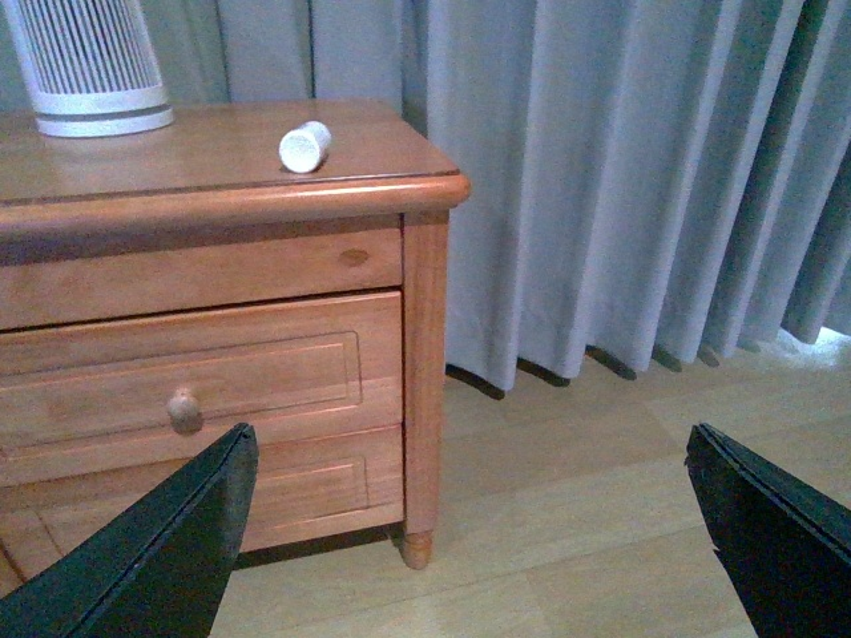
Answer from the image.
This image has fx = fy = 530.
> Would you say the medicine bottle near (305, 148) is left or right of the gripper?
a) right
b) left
b)
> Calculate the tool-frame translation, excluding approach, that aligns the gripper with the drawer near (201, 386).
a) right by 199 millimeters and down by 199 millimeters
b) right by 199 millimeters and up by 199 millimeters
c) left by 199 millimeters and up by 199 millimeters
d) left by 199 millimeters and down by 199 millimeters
d)
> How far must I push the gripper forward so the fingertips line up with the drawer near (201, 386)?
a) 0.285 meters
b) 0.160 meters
a)
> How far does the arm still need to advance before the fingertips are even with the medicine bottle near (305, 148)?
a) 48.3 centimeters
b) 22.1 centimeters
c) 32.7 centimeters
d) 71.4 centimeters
c)
